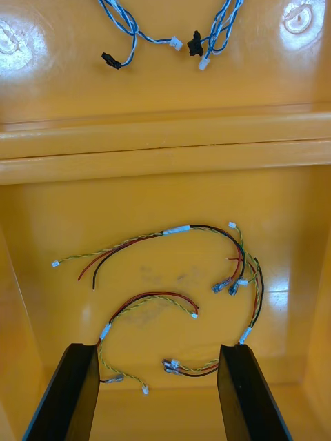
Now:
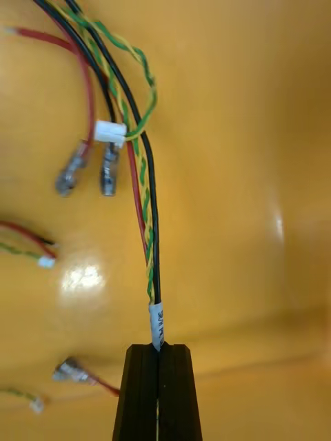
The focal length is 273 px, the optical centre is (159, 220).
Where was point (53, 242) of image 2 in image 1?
[199, 308]
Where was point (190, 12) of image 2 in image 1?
[275, 247]
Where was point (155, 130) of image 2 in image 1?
[253, 276]
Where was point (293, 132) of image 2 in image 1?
[301, 284]
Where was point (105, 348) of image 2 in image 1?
[196, 361]
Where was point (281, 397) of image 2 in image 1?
[278, 402]
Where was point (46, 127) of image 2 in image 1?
[217, 269]
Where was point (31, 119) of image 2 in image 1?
[213, 266]
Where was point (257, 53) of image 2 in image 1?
[293, 260]
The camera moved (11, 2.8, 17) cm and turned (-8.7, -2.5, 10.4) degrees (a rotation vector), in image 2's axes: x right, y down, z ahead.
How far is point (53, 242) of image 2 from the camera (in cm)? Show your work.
Match in image 1: (199, 308)
Lens distortion: small
With the camera's turn undone = (199, 308) rotated by (8.7, 2.5, -10.4) degrees = (221, 255)
Shift in x = 221 - 53 = 168 px
Pixels from centre = 221 - 159 = 62 px
Depth = (focal length * move right - pixels from centre * move ahead) / shift = (273 * 11 - 62 * 17) / 168 = (3003 - 1054) / 168 = 1949 / 168 = 11.6 cm
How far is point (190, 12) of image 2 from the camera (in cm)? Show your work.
Match in image 1: (275, 247)
Lens distortion: too large to triangulate
Depth ~ 7.9 cm
